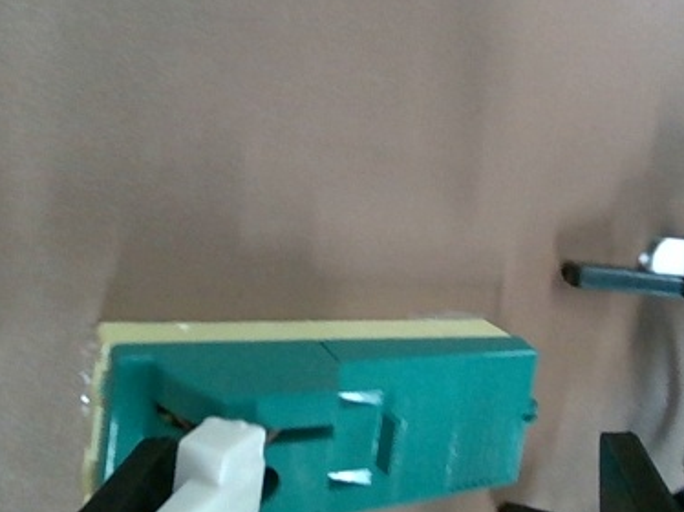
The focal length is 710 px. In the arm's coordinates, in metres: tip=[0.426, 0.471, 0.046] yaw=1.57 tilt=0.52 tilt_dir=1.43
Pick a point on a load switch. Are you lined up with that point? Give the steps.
Load switch: pixel (344, 434)
Going straight down, the gripper lands at: (361, 414)
Gap right in the picture ~ -0.005 m
Gap up in the picture ~ -0.004 m
Picture right, in the arm's axes = (cos(yaw), sin(yaw)) = (cos(1.57), sin(1.57)) = (0.001, 1.000)
Picture up, in the arm's axes = (-sin(yaw), cos(yaw)) = (-1.000, 0.001)
Move = gap right * picture right + gap up * picture up = -0.005 * (0.001, 1.000) + (-0.004) * (-1.000, 0.001) = (0.004, -0.005) m
Target = tip + move = (0.426, 0.471) + (0.004, -0.005) = (0.430, 0.466) m
Distance to move = sqrt(0.004**2 + (-0.005)**2) = 0.006 m
Lined up (within 0.02 m)? 0.006 < 0.02, so yes
